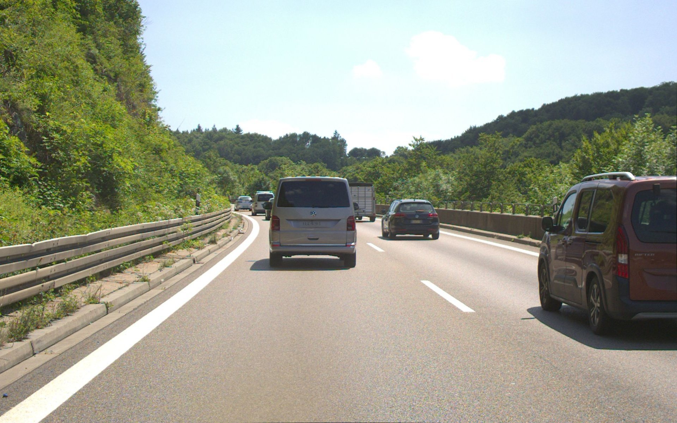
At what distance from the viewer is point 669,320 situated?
12.1m

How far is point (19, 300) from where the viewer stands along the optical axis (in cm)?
1330

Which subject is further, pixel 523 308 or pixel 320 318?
pixel 523 308

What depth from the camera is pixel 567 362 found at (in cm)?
1120

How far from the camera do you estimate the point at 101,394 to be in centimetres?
934

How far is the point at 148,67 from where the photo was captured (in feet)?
229

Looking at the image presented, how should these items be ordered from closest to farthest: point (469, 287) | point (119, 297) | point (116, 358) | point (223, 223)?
point (116, 358) → point (119, 297) → point (469, 287) → point (223, 223)

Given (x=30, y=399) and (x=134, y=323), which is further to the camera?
(x=134, y=323)

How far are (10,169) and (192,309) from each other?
434 inches

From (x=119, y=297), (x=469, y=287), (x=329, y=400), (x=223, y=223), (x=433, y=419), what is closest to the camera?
(x=433, y=419)

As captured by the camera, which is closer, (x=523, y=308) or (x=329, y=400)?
(x=329, y=400)

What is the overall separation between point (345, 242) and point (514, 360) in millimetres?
13449

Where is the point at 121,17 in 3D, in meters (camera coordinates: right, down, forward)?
(-13.23, -11.62, 74.30)

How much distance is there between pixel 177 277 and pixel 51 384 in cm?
1198

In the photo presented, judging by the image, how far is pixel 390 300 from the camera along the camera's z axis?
17795mm

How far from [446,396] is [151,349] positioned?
376 centimetres

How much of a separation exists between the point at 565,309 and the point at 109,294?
19.9 feet

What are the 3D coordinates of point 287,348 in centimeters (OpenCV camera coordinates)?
(-49, 141, 1218)

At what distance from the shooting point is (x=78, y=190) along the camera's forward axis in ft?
95.4

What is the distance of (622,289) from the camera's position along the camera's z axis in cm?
1249

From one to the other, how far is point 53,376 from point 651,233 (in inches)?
236

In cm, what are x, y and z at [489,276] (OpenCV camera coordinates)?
(297, 133, 2345)

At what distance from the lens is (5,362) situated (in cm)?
1016
